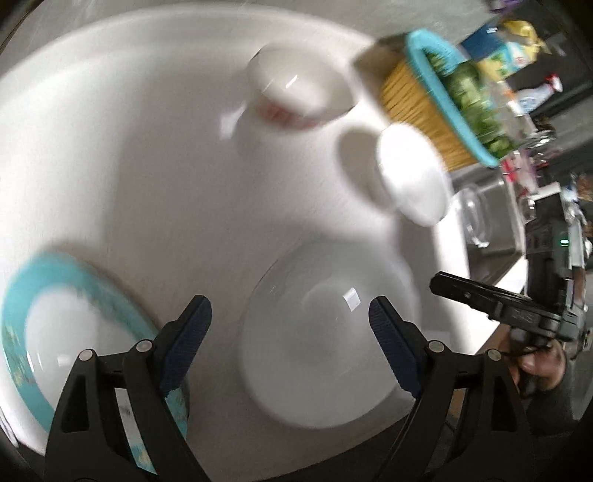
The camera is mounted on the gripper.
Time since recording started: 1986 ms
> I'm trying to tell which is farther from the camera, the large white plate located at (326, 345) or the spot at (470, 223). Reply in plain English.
The spot at (470, 223) sits farther back.
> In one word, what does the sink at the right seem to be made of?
Metal
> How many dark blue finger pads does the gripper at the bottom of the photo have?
The gripper has two dark blue finger pads.
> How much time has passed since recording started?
1986 ms have passed since recording started.
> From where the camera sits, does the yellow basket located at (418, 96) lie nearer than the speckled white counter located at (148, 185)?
no
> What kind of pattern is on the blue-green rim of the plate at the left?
The rim has a floral pattern.
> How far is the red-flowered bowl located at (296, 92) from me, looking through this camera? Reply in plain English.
Depth: 9.5 inches.
